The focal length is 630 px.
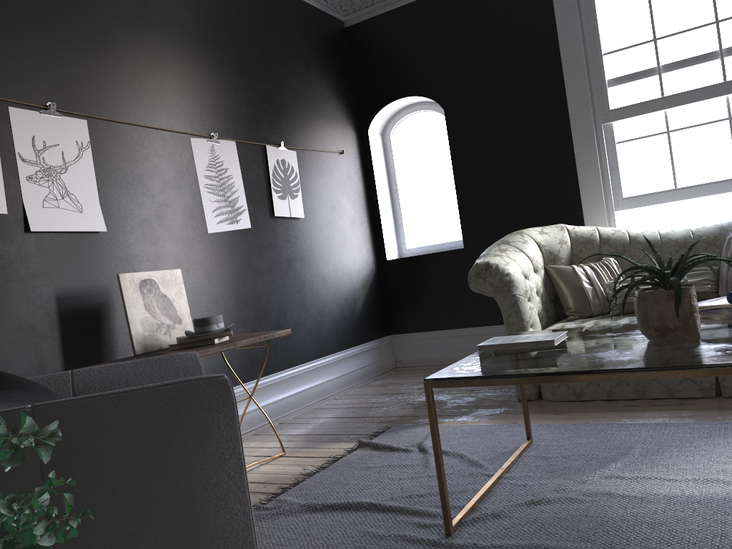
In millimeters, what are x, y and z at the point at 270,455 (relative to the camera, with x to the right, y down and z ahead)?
(-555, 980, 3687)

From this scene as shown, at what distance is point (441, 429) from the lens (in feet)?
12.1

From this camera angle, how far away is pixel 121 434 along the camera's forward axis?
1201mm

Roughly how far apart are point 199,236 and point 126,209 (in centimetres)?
59

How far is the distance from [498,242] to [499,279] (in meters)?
0.54

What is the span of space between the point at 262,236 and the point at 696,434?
3202 millimetres

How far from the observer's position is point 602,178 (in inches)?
206

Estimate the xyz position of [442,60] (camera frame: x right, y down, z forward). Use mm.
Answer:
(710, -2116, 5913)

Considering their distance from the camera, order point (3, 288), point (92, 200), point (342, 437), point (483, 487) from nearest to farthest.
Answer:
point (483, 487) → point (3, 288) → point (92, 200) → point (342, 437)

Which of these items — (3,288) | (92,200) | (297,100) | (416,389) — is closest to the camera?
(3,288)

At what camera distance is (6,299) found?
10.1 ft

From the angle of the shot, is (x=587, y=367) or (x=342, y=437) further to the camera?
(x=342, y=437)

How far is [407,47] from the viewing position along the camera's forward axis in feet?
19.9

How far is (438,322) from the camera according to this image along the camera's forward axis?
6162 millimetres

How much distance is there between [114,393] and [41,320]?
2334 mm

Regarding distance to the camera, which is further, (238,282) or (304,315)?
(304,315)

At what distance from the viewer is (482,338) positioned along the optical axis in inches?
234

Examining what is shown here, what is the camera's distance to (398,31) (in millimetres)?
6103

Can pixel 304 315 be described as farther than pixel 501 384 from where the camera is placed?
Yes

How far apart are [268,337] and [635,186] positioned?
3383 mm

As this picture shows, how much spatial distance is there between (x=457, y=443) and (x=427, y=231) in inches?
136

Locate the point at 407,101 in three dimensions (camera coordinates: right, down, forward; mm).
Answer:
(416, -1843, 6305)

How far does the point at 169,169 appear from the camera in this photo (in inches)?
162
